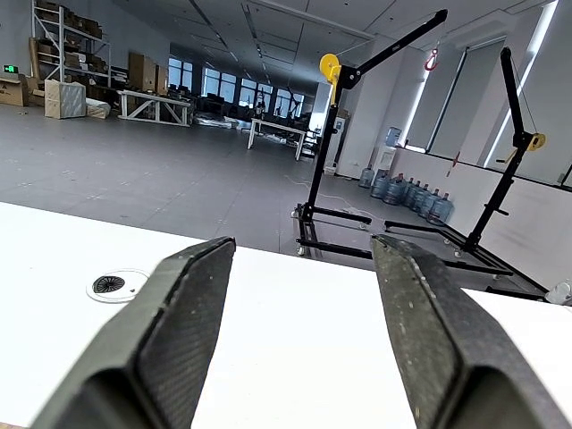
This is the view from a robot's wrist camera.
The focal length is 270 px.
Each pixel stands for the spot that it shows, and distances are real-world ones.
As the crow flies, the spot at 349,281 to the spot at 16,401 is 14 inches.
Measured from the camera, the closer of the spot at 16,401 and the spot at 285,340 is the spot at 16,401.
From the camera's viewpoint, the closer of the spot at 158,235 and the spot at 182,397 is the spot at 182,397.
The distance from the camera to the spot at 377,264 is 4 inches.
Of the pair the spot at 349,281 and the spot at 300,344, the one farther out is the spot at 349,281.
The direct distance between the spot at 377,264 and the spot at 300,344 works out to 8 inches.
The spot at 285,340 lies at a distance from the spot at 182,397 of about 9 inches.
